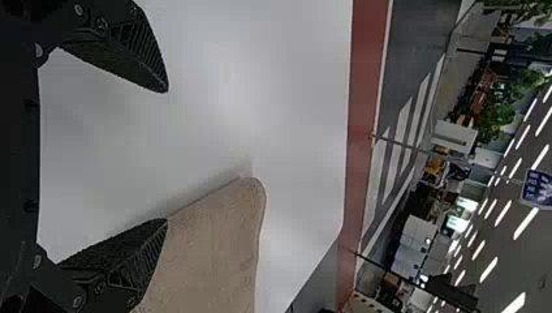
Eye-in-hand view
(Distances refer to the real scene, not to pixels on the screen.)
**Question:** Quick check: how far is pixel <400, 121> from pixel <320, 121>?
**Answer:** The straight-line distance between pixel <400, 121> and pixel <320, 121> is 431.8 centimetres.

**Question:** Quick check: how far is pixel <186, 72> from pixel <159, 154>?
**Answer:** The straight-line distance between pixel <186, 72> and pixel <159, 154> is 7.8 centimetres.

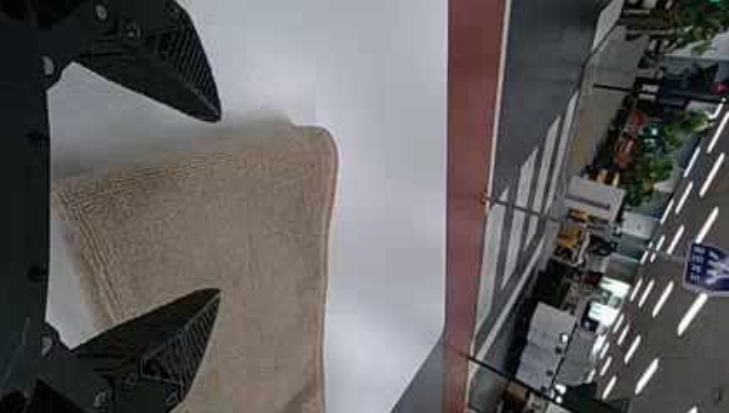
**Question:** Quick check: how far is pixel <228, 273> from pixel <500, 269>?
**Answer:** The straight-line distance between pixel <228, 273> and pixel <500, 269> is 501.3 centimetres.

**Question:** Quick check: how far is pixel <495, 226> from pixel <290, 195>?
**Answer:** The straight-line distance between pixel <495, 226> and pixel <290, 195> is 400.3 centimetres.

